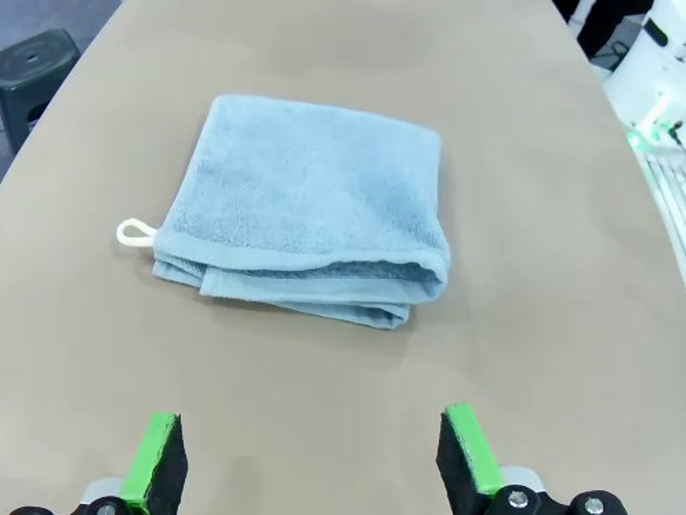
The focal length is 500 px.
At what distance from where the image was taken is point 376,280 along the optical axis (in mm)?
316

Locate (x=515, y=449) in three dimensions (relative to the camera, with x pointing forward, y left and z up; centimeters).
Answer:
(28.0, -10.8, -11.6)

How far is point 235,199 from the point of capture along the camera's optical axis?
1.158 ft

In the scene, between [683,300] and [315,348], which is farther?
[683,300]

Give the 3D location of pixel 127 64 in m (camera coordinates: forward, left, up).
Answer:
(0.437, 0.208, 0.193)

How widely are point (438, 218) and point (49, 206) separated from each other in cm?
29.5

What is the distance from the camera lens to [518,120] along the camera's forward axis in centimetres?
46.8

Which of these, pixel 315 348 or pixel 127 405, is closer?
pixel 127 405

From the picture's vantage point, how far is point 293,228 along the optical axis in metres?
0.35

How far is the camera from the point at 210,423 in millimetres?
263

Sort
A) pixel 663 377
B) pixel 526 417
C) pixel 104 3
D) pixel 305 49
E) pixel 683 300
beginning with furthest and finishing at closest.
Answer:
pixel 104 3 > pixel 305 49 > pixel 683 300 > pixel 663 377 > pixel 526 417

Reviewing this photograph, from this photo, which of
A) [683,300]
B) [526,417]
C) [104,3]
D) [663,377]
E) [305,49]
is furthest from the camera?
[104,3]

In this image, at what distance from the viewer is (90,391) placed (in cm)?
26.0

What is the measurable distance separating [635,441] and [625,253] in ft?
0.55

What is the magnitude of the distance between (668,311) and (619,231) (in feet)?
0.28

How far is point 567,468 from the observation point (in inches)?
10.89

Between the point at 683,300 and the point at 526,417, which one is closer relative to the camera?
the point at 526,417

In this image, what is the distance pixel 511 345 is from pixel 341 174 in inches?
6.93

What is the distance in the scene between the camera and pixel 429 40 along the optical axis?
0.53 meters

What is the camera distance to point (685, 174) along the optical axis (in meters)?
0.72

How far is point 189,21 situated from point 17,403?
427 millimetres

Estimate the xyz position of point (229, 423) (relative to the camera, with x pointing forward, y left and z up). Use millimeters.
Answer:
(265, 63, -93)

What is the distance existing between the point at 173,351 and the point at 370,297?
12.5cm
